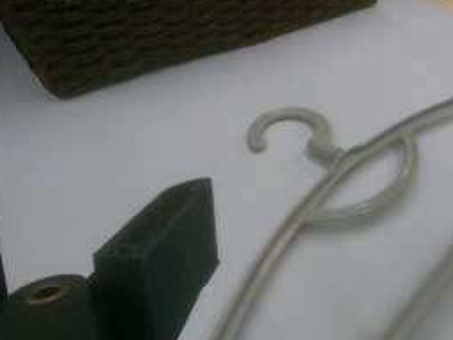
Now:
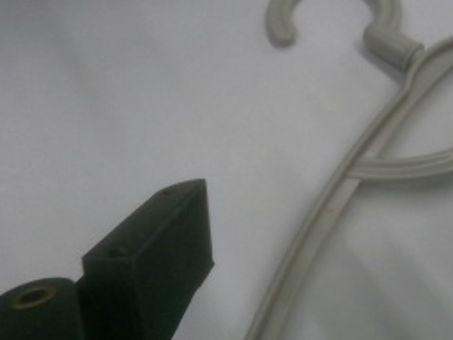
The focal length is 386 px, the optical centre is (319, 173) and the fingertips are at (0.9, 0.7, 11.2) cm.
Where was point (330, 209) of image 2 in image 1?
[283, 236]
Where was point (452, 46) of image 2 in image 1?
[360, 149]
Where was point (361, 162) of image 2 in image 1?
[303, 211]
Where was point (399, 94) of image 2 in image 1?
[327, 174]
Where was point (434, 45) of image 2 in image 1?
[349, 148]
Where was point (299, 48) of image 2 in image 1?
[267, 153]
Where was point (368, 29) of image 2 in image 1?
[310, 141]
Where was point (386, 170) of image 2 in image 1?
[319, 215]
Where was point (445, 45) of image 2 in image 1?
[356, 148]
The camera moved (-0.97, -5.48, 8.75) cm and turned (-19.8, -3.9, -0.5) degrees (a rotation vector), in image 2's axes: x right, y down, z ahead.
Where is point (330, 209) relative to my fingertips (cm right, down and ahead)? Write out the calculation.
Match in image 1: (283, 236)
Lens distortion: small
Corrected for the turn = (283, 236) rotated by (19.8, 3.9, 0.5) degrees = (310, 101)
Shift in y = 101 - 209 = -108 px
Pixels from centre = 101 - 173 = -72 px
Depth = (focal length × move down - pixels from centre × move ahead) / shift = (386 × (-5.48) - (-72) × 8.75) / (-108) = (-2115.28 - (-630)) / (-108) = -1485.28 / (-108) = 13.8 cm
Right of the camera = (x - centre x) × depth / focal length = (330 - 319) × 13.8 / 386 = 0.4 cm
Down from the camera = (y - centre y) × depth / focal length = (209 - 173) × 13.8 / 386 = 1.3 cm
From the fingertips = (right, down, depth) - fingertips = (0.4, 1.3, 13.8) - (0.9, 0.7, 11.2) = (-0.5, 0.6, 2.6) cm
Between the fingers? no
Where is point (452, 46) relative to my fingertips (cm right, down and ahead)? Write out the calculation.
Match in image 1: (360, 149)
Lens distortion: small
Corrected for the turn = (360, 149) rotated by (19.8, 3.9, 0.5) degrees = (393, 6)
Shift in x = 393 - 452 = -59 px
Pixels from centre = 393 - 319 = 74 px
Depth = (focal length × move right - pixels from centre × move ahead) / shift = (386 × (-0.97) - 74 × 8.75) / (-59) = (-374.42 - 647.5) / (-59) = -1021.92 / (-59) = 17.3 cm
Right of the camera = (x - centre x) × depth / focal length = (452 - 319) × 17.3 / 386 = 6.0 cm
Down from the camera = (y - centre y) × depth / focal length = (46 - 173) × 17.3 / 386 = -5.7 cm
From the fingertips = (right, down, depth) - fingertips = (6.0, -5.7, 17.3) - (0.9, 0.7, 11.2) = (5.1, -6.4, 6.1) cm
Between the fingers? no
